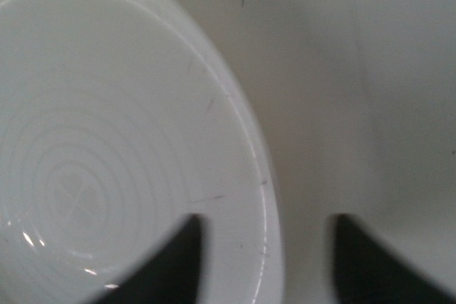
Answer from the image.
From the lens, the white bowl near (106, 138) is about 15.4 centimetres away.
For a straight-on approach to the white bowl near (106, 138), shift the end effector 5.7 centimetres to the left and 1.9 centimetres up.
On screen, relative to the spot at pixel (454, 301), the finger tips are higher.
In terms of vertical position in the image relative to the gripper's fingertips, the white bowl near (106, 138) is further up.
